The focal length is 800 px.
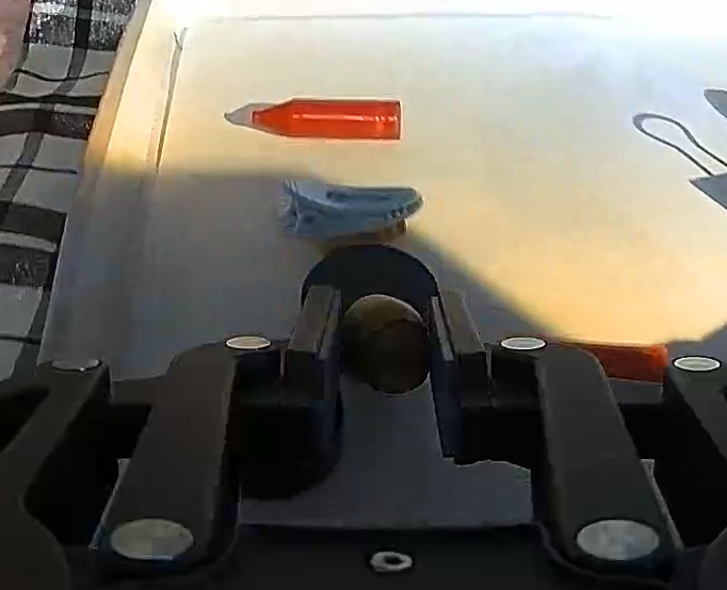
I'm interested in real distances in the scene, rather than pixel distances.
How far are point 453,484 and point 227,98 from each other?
146 millimetres

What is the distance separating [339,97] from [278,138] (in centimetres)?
2.7

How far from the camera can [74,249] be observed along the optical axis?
0.541ft

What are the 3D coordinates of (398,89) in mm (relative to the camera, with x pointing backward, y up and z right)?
(-257, 68, 11)

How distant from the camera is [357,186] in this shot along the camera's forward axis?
223 mm

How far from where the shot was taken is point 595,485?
0.072 meters

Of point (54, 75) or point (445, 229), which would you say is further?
point (54, 75)

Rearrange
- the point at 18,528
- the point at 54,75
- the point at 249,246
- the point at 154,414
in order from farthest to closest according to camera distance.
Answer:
the point at 54,75 > the point at 249,246 > the point at 154,414 > the point at 18,528

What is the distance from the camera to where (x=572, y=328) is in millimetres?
199

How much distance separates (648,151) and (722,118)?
3.9 cm

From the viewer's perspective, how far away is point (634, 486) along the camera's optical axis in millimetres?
71

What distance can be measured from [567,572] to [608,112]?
0.221 metres

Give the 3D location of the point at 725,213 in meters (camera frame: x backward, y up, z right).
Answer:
(-0.226, 0.021, 0.111)

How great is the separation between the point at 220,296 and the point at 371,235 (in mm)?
43

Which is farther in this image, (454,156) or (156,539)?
(454,156)

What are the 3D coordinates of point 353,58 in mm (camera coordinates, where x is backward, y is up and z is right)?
(-266, 81, -4)

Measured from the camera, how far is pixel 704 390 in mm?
89

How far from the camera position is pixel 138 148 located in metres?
0.216

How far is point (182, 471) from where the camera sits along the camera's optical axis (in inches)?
2.94

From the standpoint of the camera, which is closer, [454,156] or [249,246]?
[249,246]

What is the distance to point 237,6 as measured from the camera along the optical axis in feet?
0.892

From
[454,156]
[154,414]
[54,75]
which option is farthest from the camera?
[54,75]

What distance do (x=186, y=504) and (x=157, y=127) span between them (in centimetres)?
18.6
